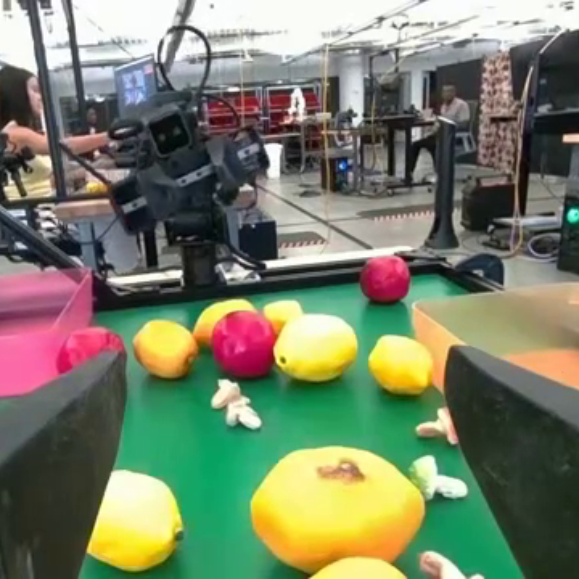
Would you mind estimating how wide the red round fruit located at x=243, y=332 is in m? It's about 0.062m across.
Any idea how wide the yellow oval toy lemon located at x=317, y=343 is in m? It's about 0.079m across.
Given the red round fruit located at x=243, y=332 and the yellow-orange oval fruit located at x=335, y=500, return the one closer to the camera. The yellow-orange oval fruit, it seems.
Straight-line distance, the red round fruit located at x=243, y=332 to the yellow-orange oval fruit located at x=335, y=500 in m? Around 0.263m.
